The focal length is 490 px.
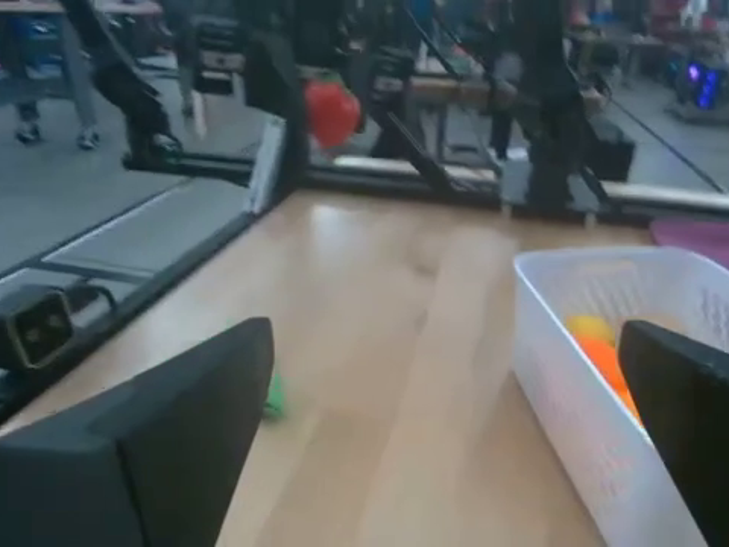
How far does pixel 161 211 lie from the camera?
108.44 inches

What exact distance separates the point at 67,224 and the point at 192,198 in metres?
0.672

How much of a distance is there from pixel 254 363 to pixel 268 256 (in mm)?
436

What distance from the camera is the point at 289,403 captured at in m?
0.334

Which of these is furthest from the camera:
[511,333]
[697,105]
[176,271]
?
[697,105]

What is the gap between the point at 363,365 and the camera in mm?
370

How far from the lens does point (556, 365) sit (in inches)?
10.73

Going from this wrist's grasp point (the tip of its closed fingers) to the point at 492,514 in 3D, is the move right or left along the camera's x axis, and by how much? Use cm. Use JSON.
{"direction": "right", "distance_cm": 5.1}

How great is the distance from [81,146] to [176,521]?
4415 mm

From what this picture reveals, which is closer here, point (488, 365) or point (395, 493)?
point (395, 493)

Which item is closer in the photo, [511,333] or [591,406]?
[591,406]

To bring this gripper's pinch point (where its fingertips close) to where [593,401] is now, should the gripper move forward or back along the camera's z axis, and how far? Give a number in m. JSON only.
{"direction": "forward", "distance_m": 0.125}

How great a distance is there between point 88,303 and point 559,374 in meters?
0.347

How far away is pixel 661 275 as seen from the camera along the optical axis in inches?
13.92

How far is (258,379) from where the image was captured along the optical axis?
0.338 ft

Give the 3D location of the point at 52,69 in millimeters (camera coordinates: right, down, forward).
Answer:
(-2145, -1408, 3507)

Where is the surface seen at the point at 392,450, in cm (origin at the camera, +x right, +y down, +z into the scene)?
(1.7, 10.7, 29.8)

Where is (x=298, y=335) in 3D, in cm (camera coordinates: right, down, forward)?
(-5.2, 4.9, 40.3)

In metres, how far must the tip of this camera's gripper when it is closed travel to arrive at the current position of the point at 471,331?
0.310

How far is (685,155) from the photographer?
377.4cm

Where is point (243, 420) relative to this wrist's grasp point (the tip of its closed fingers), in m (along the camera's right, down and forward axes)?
(-0.040, 0.010, -0.012)

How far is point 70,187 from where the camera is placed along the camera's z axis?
119.18 inches

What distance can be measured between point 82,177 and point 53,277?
1.412 meters

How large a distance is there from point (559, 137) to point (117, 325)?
0.524m

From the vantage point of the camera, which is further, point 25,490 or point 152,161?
point 152,161

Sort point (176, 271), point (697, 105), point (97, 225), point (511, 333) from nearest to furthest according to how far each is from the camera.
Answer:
point (511, 333) → point (176, 271) → point (97, 225) → point (697, 105)

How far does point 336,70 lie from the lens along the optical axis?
42.4 centimetres
